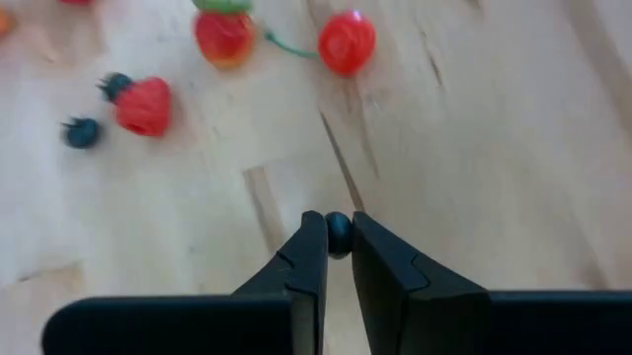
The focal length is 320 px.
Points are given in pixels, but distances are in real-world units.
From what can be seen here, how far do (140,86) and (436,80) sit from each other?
13.3cm

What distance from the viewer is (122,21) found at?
159 mm

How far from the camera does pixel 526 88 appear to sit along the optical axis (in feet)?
0.463

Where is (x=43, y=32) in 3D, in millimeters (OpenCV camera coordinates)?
(-137, -74, 161)

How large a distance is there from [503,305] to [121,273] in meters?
0.160

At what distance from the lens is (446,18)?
0.146 m

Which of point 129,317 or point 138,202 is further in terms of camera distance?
point 138,202

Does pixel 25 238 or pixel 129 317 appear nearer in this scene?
pixel 129 317

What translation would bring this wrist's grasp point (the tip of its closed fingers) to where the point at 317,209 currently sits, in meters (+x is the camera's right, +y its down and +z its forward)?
(-0.009, -0.004, 0.035)

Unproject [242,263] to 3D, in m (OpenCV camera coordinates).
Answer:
(-0.032, 0.039, 0.144)

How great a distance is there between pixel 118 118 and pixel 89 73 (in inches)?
1.67

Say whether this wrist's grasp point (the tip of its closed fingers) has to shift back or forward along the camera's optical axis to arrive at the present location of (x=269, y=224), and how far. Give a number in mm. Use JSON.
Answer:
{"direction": "forward", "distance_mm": 36}

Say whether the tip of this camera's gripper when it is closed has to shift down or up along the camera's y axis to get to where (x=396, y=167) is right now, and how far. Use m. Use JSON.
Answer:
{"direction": "up", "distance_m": 0.023}

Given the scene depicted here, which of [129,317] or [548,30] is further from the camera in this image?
[548,30]

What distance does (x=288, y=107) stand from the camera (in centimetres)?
14.9

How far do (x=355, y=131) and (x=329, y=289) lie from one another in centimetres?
7.1

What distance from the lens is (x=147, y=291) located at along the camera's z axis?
147 mm

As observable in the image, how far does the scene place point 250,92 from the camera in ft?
0.494

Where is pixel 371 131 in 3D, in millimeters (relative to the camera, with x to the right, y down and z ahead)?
(26, -21, 145)

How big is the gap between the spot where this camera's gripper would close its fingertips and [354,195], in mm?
36

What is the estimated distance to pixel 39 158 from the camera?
0.512 ft

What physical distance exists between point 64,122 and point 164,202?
66 millimetres

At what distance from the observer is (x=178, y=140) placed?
0.151 metres

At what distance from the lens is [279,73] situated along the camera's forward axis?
150 mm

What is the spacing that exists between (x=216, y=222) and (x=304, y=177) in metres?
0.045
